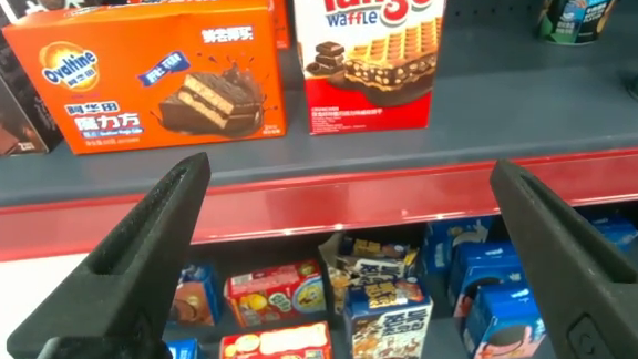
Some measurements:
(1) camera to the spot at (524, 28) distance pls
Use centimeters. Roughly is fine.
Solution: 48 cm
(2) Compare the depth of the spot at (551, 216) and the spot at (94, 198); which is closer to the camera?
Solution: the spot at (551, 216)
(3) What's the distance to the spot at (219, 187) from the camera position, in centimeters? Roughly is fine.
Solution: 26 cm
